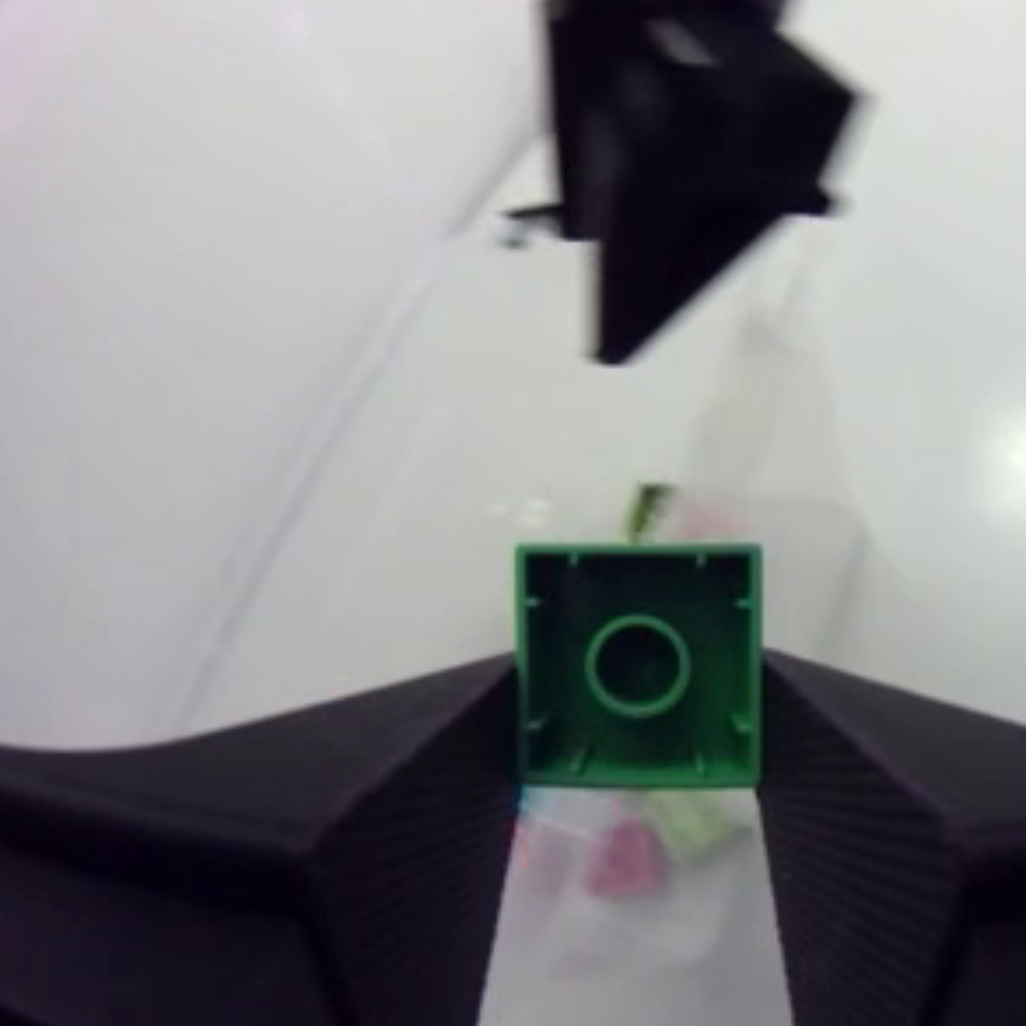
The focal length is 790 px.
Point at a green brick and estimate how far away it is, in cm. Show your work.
Location: (642, 611)
Edges: (639, 548), (639, 786)
Size in pixels = 786 - 548 = 238 px
True size: about 3.4 cm
Distance from the camera = focal length * true size / size in pixels = 790 * 3.4 / 238 = 11.3 cm
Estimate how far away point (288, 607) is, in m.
0.56
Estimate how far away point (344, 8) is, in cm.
63.1
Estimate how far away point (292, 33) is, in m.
0.59
